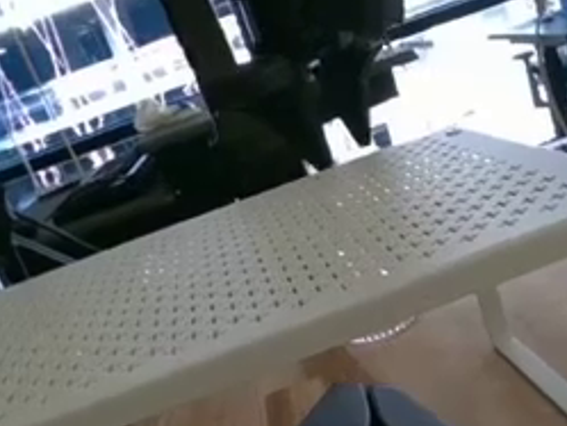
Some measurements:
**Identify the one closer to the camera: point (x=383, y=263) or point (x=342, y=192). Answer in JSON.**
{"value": "point (x=383, y=263)"}

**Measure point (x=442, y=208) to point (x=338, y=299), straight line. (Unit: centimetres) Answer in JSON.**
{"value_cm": 8.1}

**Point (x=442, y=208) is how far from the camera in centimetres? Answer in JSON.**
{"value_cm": 30.5}

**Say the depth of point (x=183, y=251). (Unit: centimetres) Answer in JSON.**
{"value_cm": 37.5}

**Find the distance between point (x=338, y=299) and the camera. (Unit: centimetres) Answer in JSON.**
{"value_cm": 24.7}

